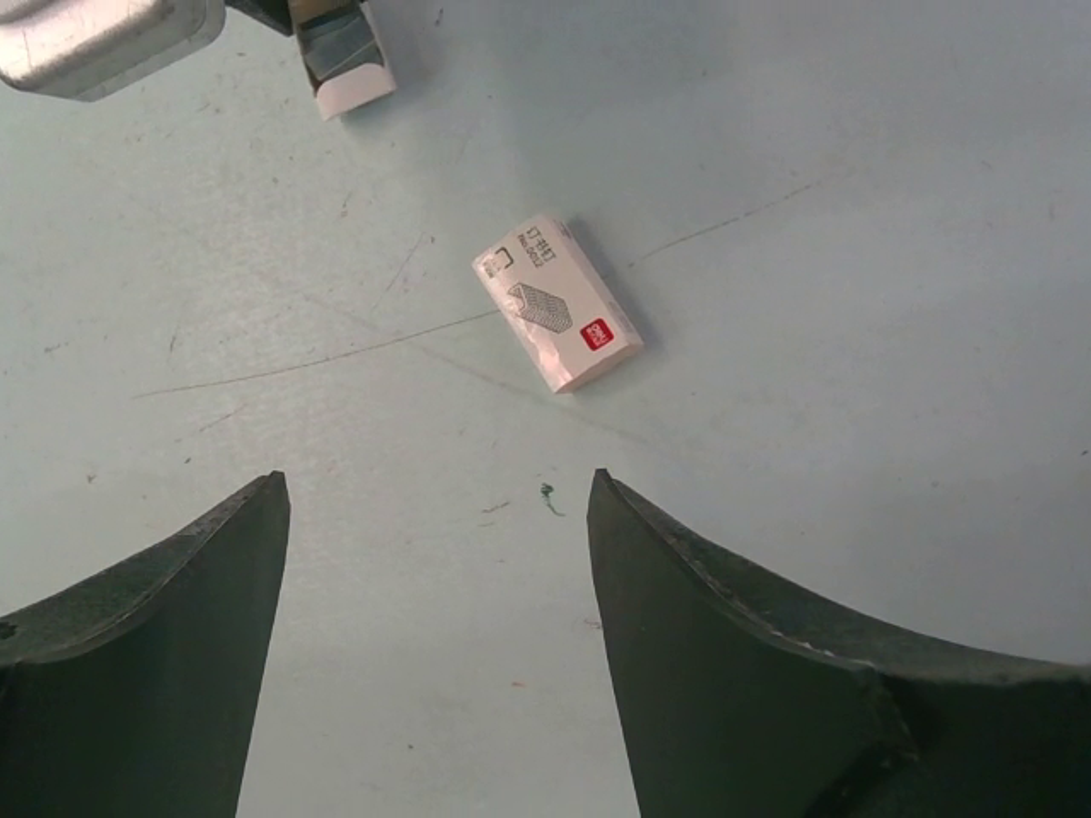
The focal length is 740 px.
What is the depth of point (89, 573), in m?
0.290
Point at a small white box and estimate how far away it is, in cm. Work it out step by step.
Position in the image: (554, 299)
Endpoints: (510, 233), (602, 372)
Apparent size = √((602 - 510)² + (372 - 233)²) = 167 px
Physical size ≈ 5.6 cm
Distance = focal length × physical size / apparent size = 740 × 5.6 / 167 = 24.8 cm
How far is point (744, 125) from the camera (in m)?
0.249
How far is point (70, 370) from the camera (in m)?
0.304
